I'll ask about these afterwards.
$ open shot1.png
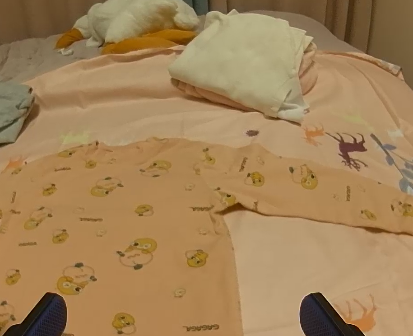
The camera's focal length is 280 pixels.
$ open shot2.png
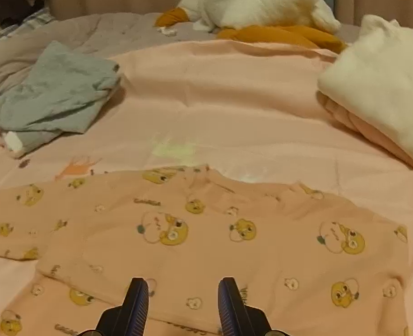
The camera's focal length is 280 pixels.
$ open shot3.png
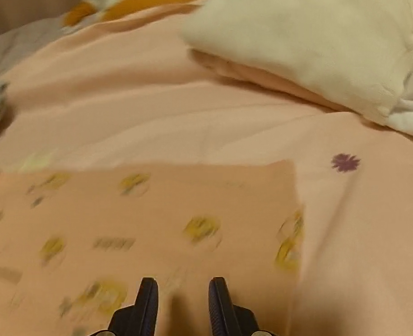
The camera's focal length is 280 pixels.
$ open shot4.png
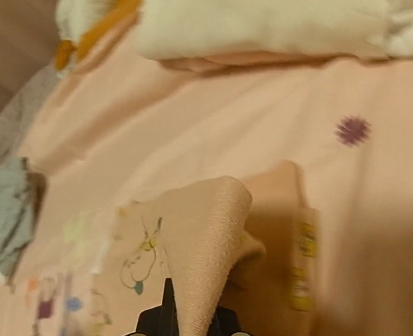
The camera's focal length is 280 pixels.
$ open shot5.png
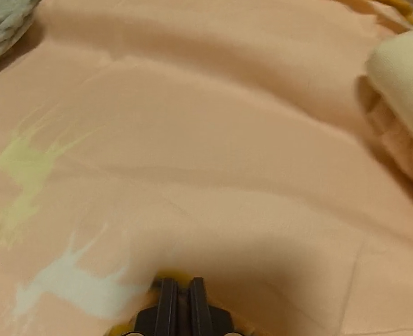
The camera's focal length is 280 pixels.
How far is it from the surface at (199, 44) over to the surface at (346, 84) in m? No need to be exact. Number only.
0.13
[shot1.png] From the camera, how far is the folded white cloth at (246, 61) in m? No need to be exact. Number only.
0.54
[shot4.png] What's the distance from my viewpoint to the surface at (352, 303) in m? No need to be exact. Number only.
0.12
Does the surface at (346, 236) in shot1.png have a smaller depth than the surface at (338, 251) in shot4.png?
No.
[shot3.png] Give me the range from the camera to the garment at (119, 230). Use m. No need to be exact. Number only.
0.20
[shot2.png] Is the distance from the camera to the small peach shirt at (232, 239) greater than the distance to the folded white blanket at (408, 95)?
No.
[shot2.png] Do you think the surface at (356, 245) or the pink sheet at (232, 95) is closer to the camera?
surface at (356, 245)
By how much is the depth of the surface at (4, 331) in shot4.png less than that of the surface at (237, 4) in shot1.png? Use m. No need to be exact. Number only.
0.84
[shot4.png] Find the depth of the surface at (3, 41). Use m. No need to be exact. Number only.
0.95
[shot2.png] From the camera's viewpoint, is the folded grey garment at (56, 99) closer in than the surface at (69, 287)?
No.
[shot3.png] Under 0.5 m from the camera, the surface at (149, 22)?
Yes.
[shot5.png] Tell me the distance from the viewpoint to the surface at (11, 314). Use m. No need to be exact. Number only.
0.11
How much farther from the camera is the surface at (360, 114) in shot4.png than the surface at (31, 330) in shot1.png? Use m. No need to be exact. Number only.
0.11
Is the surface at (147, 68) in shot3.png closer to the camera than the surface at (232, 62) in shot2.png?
Yes.
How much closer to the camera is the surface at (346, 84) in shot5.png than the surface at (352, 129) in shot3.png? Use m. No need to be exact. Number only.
0.04
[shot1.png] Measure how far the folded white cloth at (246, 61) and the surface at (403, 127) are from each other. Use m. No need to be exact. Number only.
0.39
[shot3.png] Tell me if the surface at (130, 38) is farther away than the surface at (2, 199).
Yes.
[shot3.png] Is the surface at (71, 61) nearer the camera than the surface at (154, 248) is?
No.
